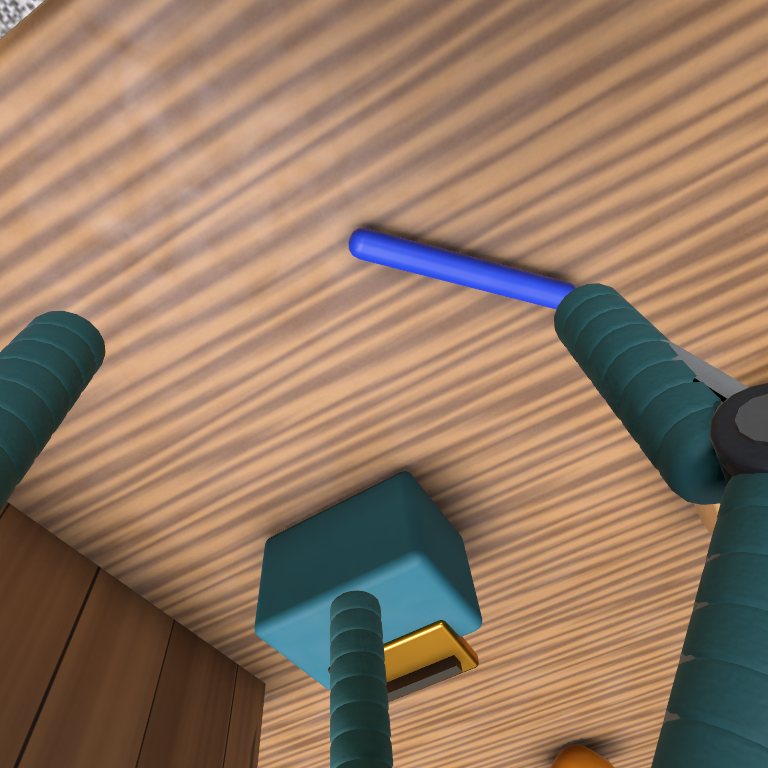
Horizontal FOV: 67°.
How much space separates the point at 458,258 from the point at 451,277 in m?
0.012

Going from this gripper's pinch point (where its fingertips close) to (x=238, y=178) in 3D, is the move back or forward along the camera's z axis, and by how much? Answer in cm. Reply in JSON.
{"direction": "forward", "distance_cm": 19.3}

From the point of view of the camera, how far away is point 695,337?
1.319 feet

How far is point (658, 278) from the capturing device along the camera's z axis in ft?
1.230

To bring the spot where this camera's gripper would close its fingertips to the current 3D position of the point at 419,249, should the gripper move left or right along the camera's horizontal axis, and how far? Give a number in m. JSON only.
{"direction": "right", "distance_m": 0.030}

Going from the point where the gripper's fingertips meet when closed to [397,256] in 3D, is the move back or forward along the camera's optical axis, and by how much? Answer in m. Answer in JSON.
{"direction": "forward", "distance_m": 0.206}

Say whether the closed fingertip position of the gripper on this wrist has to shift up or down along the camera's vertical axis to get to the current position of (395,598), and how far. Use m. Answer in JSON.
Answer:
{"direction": "down", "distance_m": 0.134}

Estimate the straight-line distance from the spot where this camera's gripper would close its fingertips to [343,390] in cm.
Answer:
27.6

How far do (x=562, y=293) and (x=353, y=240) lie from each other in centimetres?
13.3

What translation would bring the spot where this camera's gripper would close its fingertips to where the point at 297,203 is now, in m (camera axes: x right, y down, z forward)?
(-0.041, -0.116, 0.203)

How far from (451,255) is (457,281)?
1.6cm

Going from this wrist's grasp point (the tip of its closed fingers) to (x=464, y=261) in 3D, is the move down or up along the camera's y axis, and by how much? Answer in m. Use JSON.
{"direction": "up", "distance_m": 0.085}

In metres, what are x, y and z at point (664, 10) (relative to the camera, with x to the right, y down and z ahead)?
(0.142, -0.190, 0.293)

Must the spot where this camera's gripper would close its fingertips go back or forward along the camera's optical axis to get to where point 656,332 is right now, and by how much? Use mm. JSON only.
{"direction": "back", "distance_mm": 35}

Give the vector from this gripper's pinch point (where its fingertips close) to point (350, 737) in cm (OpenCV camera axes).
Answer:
(0.2, 6.5, -0.3)

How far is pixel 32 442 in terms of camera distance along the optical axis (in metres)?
0.084

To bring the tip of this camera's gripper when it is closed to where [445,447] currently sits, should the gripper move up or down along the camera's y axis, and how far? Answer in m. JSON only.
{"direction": "down", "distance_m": 0.036}

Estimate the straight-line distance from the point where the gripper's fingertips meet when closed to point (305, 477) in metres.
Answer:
0.326

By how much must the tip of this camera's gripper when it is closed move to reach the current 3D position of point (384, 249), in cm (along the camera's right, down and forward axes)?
(1.0, -9.0, 20.3)

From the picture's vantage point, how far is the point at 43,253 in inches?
13.26
